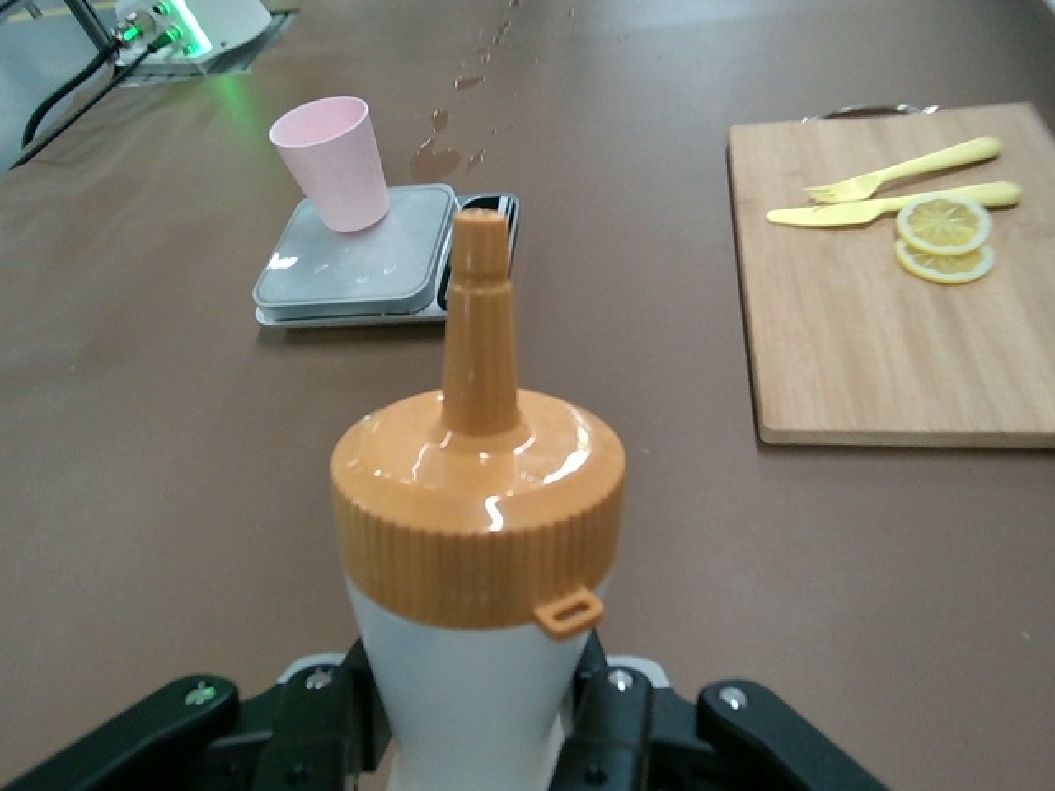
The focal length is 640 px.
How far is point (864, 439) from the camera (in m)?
0.37
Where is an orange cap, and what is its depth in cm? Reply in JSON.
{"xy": [478, 490], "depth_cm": 9.1}
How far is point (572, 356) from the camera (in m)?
0.45
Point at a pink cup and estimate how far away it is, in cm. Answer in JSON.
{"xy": [353, 177], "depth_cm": 48.1}
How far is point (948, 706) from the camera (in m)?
0.29
